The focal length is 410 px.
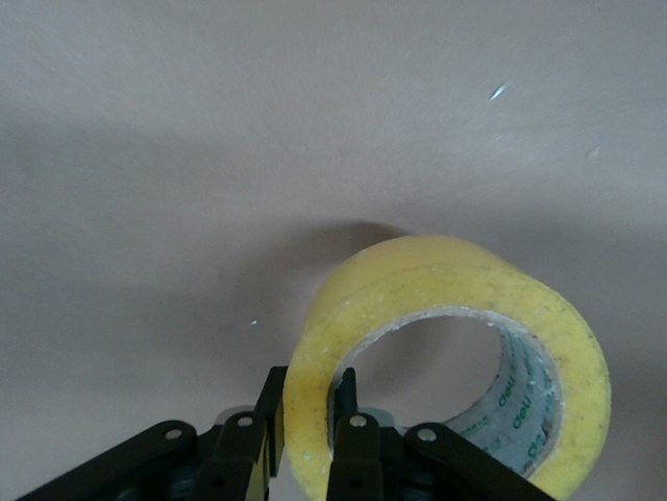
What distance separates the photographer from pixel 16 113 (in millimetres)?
180

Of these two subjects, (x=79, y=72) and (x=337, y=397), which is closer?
(x=337, y=397)

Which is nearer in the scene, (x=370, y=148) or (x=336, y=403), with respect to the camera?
(x=336, y=403)

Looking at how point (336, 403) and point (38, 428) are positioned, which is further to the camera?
point (38, 428)

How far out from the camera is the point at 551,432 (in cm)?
13.7

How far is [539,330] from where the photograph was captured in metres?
0.127

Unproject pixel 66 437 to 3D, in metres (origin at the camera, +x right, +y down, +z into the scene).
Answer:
(-0.152, 0.102, 0.224)

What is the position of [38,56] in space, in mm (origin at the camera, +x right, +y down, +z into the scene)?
(-131, -86, 175)

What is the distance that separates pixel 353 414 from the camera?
0.121 meters

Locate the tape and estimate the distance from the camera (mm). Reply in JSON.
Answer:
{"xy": [447, 281], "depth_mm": 125}

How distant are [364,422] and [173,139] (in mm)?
153

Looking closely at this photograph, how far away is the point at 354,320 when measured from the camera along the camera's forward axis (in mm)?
130

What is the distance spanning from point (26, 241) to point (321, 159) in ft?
0.489

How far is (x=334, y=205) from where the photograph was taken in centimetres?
20.8

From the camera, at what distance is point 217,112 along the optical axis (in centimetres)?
19.0

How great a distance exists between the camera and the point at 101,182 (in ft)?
0.629

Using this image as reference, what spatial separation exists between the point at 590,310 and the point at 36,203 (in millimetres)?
308

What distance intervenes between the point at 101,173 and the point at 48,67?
4.9cm
